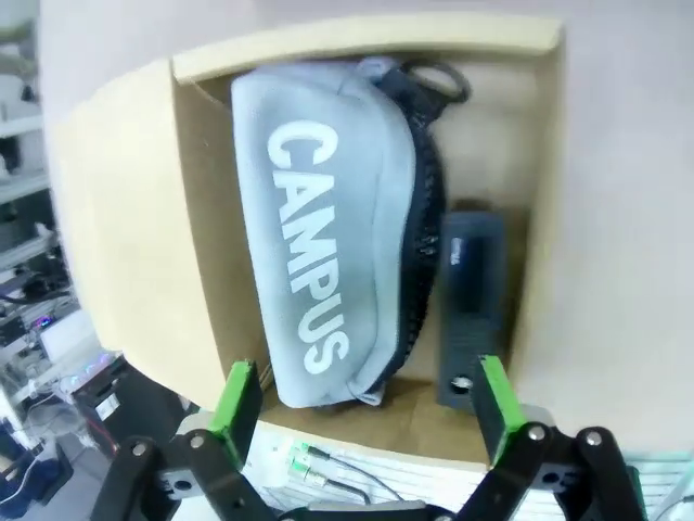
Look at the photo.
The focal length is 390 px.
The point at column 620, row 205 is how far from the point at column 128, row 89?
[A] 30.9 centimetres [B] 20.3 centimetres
A
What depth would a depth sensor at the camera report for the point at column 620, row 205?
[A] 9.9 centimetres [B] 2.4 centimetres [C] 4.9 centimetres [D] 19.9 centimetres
D
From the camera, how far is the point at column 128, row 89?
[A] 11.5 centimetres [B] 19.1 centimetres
B
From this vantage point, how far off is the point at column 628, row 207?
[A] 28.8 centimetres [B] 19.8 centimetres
B
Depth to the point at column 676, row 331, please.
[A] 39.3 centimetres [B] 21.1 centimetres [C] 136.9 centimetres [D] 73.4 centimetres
B
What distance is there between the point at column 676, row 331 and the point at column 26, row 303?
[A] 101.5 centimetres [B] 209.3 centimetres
B
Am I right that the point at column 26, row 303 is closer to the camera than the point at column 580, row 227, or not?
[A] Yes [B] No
B
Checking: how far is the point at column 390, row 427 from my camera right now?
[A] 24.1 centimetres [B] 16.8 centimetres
A
